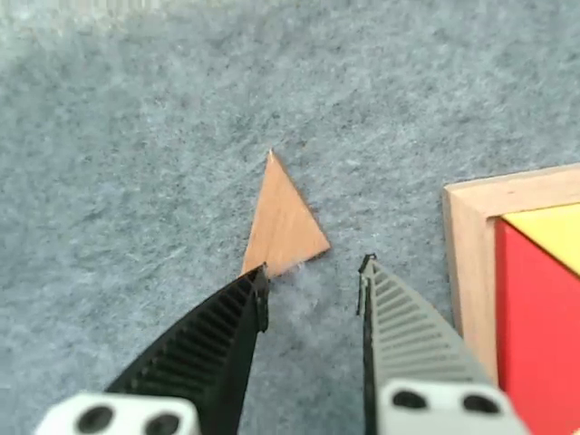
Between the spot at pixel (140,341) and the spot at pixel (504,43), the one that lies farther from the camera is the spot at pixel (140,341).
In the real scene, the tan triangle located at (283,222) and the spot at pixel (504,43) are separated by 0.08m, point to point.
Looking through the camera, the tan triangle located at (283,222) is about 0.13m away.
